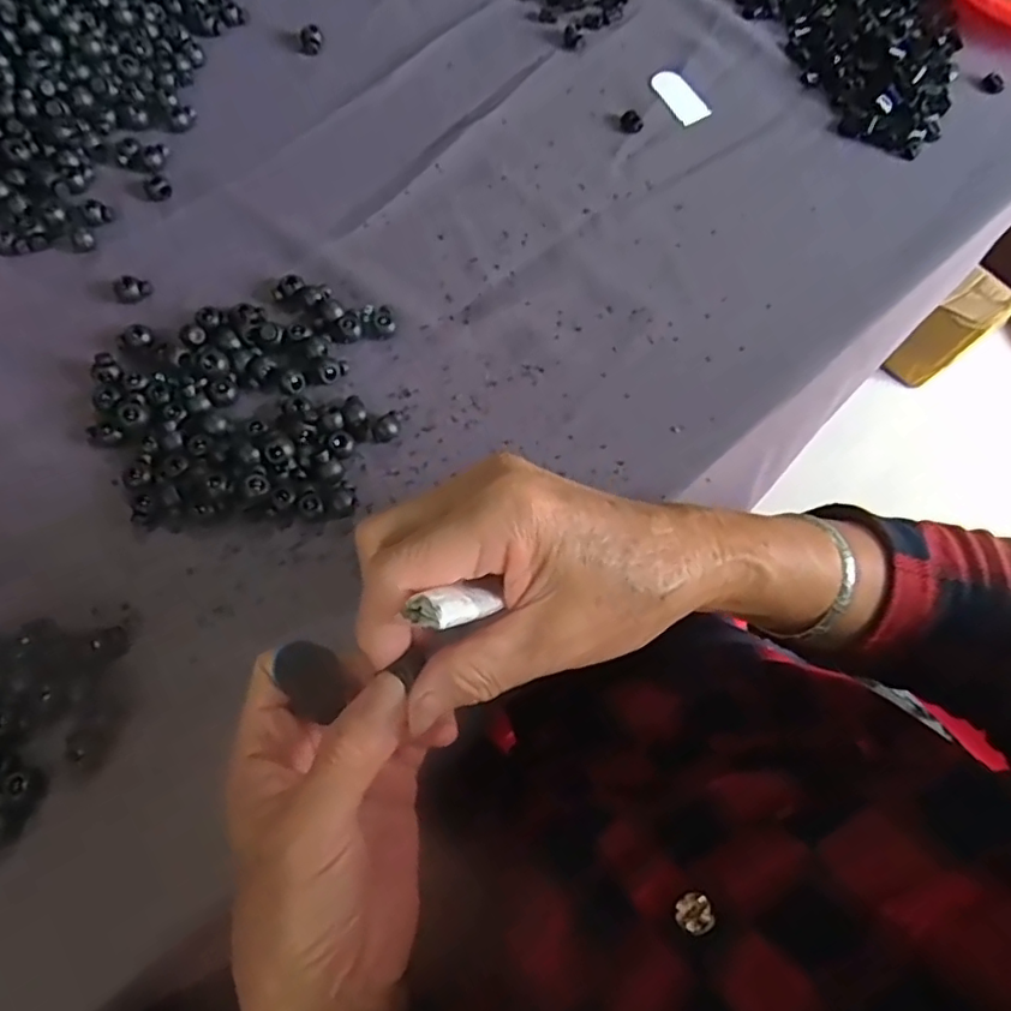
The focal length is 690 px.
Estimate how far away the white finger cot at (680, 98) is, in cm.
49.1
